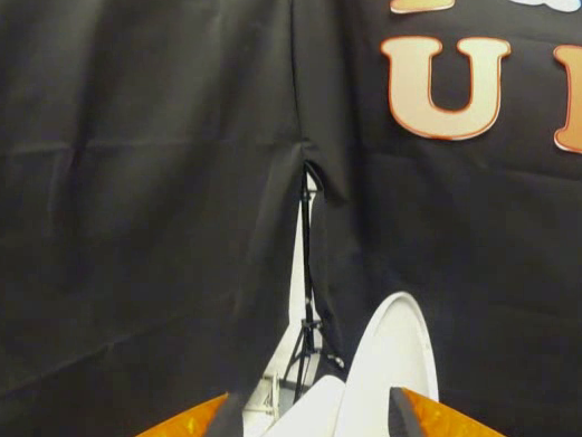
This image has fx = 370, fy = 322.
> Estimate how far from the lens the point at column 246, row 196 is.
100.6 cm
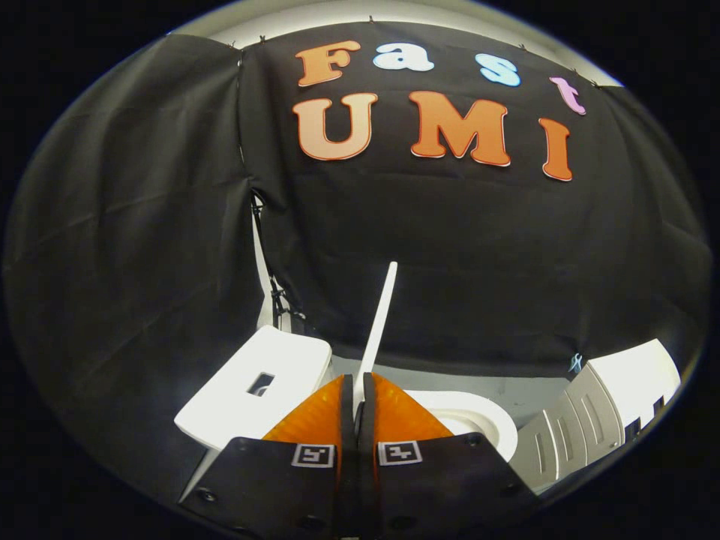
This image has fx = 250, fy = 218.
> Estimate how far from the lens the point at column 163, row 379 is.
55.5 cm
